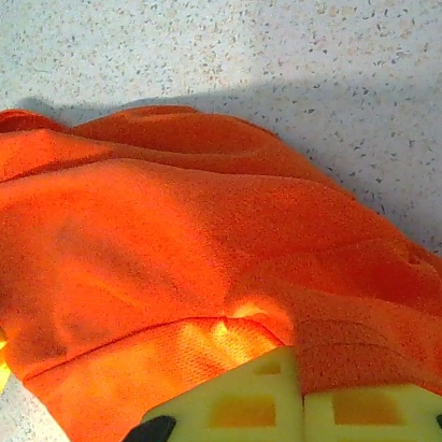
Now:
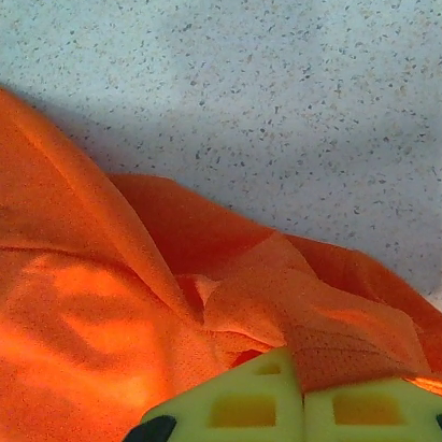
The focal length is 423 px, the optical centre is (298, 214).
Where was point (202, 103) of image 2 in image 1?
out of view
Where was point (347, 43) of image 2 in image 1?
out of view
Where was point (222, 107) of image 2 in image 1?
out of view
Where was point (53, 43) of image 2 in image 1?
out of view
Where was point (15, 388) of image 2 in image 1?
out of view
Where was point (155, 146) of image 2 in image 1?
[384, 151]
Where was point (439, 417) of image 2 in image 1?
on the gripper
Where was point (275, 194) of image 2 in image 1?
out of view
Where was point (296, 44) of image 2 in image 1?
out of view
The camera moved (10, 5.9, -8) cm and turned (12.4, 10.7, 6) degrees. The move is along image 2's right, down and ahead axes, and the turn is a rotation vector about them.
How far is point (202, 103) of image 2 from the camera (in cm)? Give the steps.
Same point in image 1: out of view, so can't triangulate
Depth by eye ≈ 28.2 cm
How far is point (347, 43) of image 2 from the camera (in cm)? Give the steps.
Same point in image 1: out of view, so can't triangulate
Depth by eye ≈ 25.6 cm
